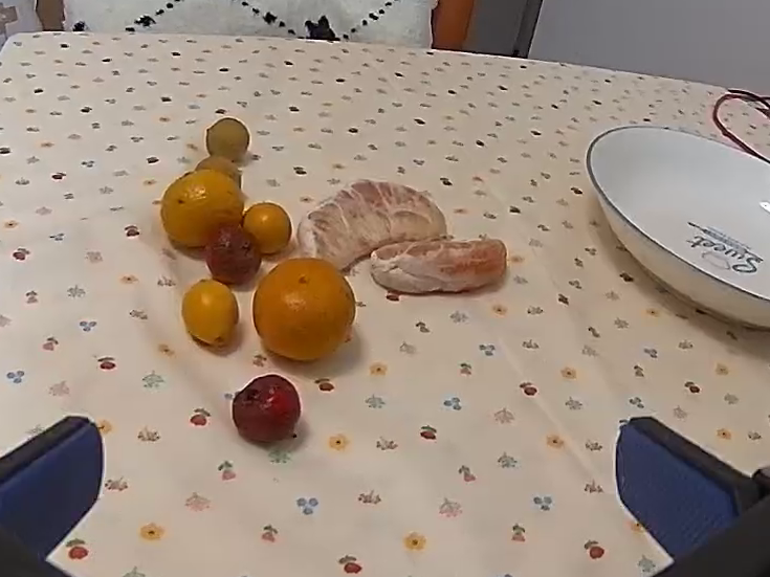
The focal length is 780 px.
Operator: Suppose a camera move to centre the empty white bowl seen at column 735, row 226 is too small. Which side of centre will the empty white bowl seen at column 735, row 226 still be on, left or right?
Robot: right
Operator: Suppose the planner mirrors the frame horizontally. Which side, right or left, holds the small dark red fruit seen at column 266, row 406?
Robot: right
